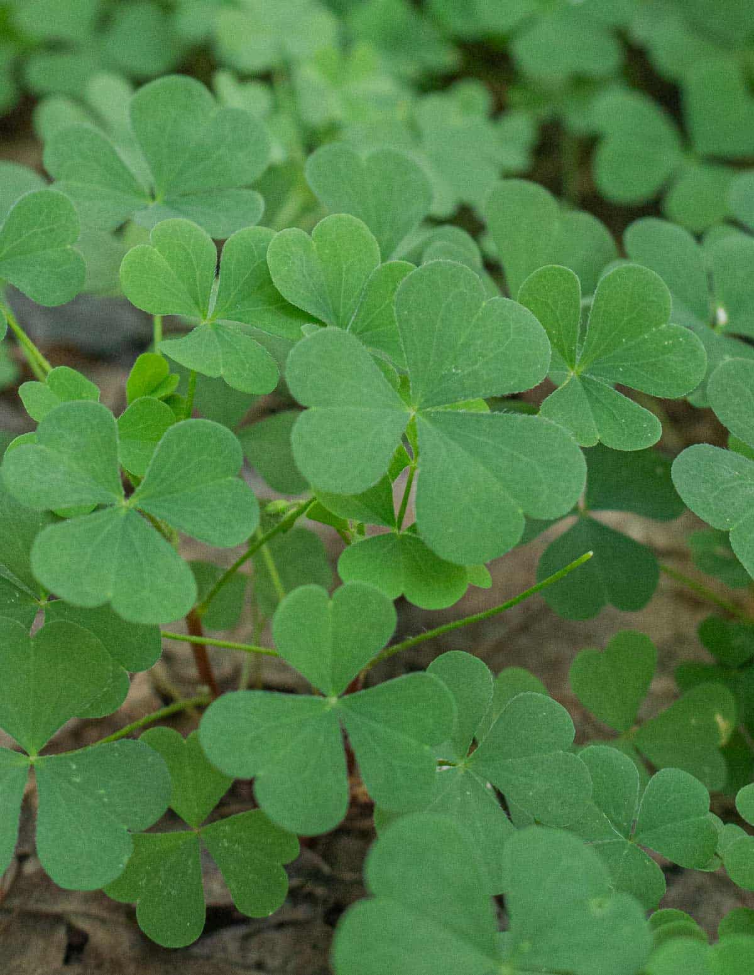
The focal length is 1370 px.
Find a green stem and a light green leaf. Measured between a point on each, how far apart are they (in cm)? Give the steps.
Green stem: at (481, 614), depth ≈ 11.4 cm
Light green leaf: at (612, 352), depth ≈ 12.1 cm
Gap across the image ≈ 2.6 cm
Depth gap = 12.1 − 11.4 = 0.7 cm
Distance = √(gap across the image² + depth gap²) = √(2.6² + 0.7²) = 2.7 cm
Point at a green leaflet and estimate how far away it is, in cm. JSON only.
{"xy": [447, 440], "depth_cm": 10.8}
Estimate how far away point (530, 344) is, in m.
0.111
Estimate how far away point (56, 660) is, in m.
0.109
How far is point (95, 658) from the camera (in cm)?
11.0
